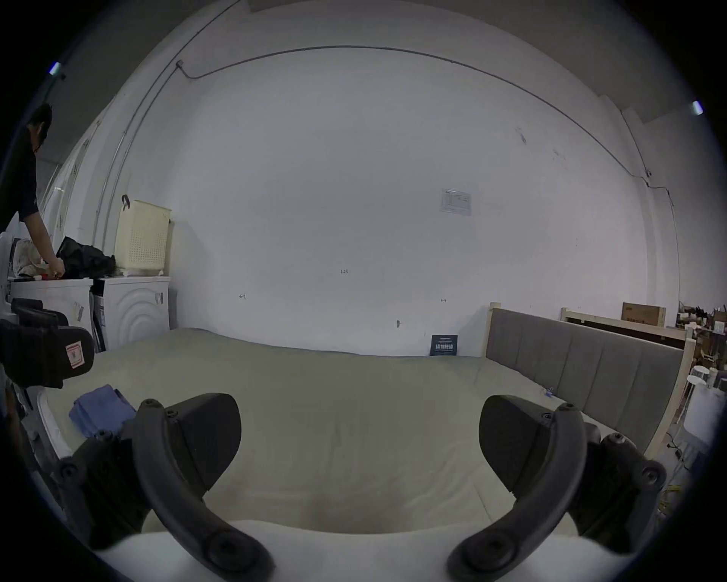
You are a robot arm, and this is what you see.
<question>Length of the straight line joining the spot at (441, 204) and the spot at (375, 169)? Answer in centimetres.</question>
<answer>~47.3 cm.</answer>
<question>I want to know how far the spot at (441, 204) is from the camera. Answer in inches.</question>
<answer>~48.5 in.</answer>
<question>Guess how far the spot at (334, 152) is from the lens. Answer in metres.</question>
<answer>~1.205 m.</answer>
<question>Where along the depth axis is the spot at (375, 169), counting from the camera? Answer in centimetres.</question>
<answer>~121.6 cm.</answer>
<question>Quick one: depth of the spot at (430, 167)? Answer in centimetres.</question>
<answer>~122.2 cm.</answer>
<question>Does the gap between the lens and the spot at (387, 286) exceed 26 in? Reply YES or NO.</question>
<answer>YES.</answer>
